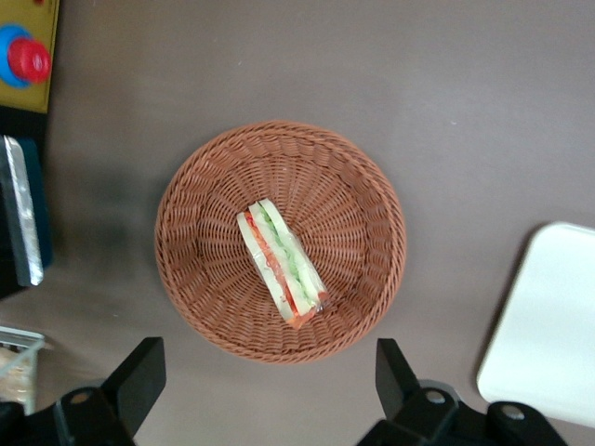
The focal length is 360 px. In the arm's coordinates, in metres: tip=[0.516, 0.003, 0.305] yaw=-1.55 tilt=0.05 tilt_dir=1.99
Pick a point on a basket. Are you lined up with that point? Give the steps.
Basket: pixel (333, 195)
Spot straight below the gripper: (298, 227)
Error right in the image ≈ 0.042 m
Error up in the image ≈ 0.038 m
Image right, in the arm's axes = (cos(yaw), sin(yaw)) = (cos(-1.55), sin(-1.55)) = (0.021, -1.000)
Image up, in the arm's axes = (-sin(yaw), cos(yaw)) = (1.000, 0.021)
Move = error right × image right + error up × image up = 0.042 × (0.021, -1.000) + 0.038 × (1.000, 0.021) = (0.039, -0.041) m
Target = tip + move = (0.516, 0.003) + (0.039, -0.041) = (0.555, -0.038) m
Length of the move = √(0.039² + (-0.041)²) = 0.057 m
Lined up (within 0.02 m)? 0.057 ≥ 0.02, so no
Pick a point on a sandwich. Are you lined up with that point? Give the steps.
Sandwich: pixel (290, 276)
Spot straight below the gripper: (298, 227)
Error right in the image ≈ -0.006 m
Error up in the image ≈ -0.036 m
Image right, in the arm's axes = (cos(yaw), sin(yaw)) = (cos(-1.55), sin(-1.55)) = (0.021, -1.000)
Image up, in the arm's axes = (-sin(yaw), cos(yaw)) = (1.000, 0.021)
Move = error right × image right + error up × image up = -0.006 × (0.021, -1.000) + (-0.036) × (1.000, 0.021) = (-0.036, 0.005) m
Target = tip + move = (0.516, 0.003) + (-0.036, 0.005) = (0.480, 0.008) m
Length of the move = √((-0.036)² + 0.005²) = 0.036 m
Lined up (within 0.02 m)? 0.036 ≥ 0.02, so no
